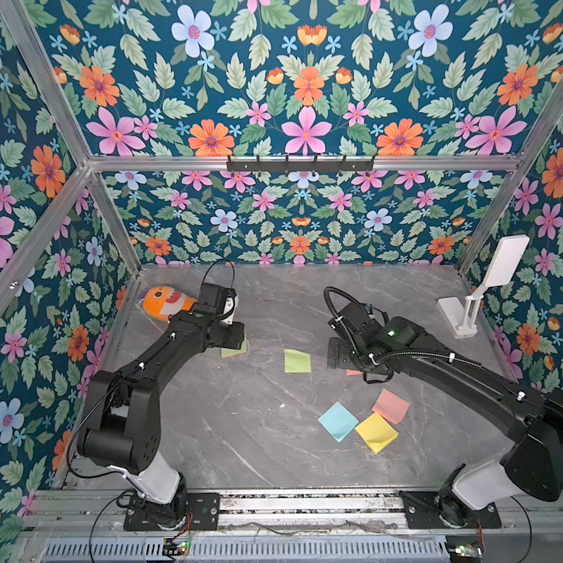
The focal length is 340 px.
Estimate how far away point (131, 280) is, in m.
1.25
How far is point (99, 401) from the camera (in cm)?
46.5
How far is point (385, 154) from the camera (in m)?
0.95
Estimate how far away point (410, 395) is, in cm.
92.5
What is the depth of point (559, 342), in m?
0.86
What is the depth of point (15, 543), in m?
0.72
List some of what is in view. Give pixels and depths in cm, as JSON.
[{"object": "large blue memo pad", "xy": [338, 421], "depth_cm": 88.2}, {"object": "large pink memo pad", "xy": [390, 407], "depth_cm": 90.1}, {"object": "black hook rail", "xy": [235, 163], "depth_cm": 93.5}, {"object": "yellow memo pad", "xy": [376, 432], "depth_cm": 85.8}]
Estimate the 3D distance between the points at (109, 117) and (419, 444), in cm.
112.4
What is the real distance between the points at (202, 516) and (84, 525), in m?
0.25
